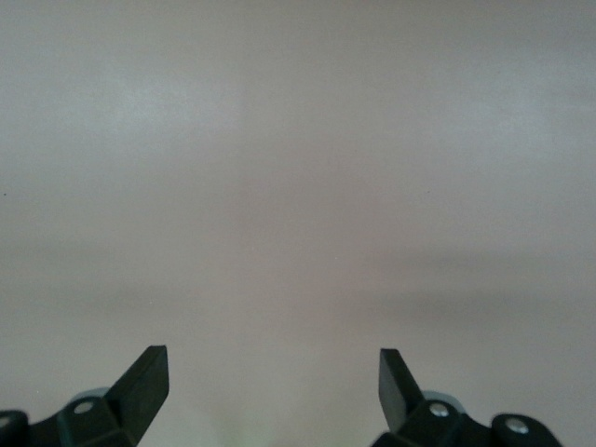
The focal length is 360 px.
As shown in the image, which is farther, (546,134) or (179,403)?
(179,403)

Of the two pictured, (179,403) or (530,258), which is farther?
(179,403)

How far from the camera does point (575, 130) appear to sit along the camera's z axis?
53.5cm

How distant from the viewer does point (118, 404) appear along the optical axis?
0.113m

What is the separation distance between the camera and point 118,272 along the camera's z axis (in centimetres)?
59.2

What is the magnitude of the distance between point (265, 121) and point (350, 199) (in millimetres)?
176

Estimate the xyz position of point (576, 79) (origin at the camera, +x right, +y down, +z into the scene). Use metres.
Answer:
(0.405, -0.213, 0.523)

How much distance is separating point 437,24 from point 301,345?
21.17 inches

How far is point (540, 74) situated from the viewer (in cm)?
52.4

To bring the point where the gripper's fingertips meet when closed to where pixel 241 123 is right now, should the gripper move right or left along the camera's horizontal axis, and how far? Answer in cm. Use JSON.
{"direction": "left", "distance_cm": 7.8}

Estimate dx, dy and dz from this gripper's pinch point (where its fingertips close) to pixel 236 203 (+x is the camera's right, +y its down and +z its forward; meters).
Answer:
(-0.090, -0.094, 0.404)

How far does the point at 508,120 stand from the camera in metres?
0.535

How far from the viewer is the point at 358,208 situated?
0.563 m

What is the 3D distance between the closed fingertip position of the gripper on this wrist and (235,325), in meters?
0.462

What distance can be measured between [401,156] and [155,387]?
49.0 centimetres

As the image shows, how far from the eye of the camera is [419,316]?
0.589 metres

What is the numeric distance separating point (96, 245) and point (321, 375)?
0.433 meters

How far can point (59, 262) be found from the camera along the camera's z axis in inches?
23.30

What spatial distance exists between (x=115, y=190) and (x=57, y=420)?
530 mm

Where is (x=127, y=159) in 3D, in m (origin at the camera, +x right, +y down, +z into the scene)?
(-0.271, -0.102, 0.561)

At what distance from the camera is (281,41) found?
526 millimetres

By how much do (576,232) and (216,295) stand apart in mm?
583

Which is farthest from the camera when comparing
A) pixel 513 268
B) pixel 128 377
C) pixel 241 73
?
pixel 513 268

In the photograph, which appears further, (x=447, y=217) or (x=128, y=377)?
(x=447, y=217)

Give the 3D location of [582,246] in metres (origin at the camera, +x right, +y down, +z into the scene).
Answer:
(0.445, 0.034, 0.563)

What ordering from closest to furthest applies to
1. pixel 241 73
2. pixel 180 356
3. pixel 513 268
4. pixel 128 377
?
pixel 128 377 < pixel 241 73 < pixel 513 268 < pixel 180 356

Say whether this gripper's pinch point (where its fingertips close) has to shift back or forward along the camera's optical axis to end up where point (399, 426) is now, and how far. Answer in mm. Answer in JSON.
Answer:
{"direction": "back", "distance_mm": 48}
